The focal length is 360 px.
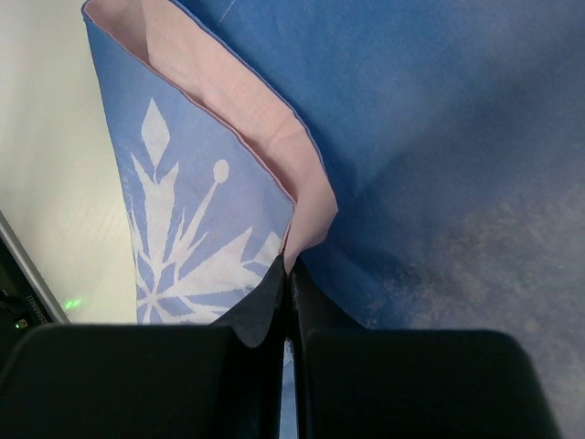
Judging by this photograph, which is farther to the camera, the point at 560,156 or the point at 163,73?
the point at 163,73

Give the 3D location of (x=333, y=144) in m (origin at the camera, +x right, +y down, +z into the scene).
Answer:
(0.013, -0.025, 0.121)

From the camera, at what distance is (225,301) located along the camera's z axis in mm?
162

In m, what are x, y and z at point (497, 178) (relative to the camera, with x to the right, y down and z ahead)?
(0.056, -0.011, 0.098)

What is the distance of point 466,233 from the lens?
0.105 meters

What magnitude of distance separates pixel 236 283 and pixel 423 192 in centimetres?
8.9

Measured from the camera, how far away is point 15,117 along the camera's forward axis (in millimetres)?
240

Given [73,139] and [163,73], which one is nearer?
[163,73]

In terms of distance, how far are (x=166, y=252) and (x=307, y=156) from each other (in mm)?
91

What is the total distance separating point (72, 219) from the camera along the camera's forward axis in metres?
0.231

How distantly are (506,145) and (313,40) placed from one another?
6.7cm

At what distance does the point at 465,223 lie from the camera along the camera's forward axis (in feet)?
0.343

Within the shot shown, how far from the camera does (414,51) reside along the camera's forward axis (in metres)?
0.100

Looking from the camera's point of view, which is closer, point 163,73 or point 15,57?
point 163,73

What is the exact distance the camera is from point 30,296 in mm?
275

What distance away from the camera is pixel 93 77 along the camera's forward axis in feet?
0.616

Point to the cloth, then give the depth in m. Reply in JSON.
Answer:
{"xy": [439, 137], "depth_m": 0.103}

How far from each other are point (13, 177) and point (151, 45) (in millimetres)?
188
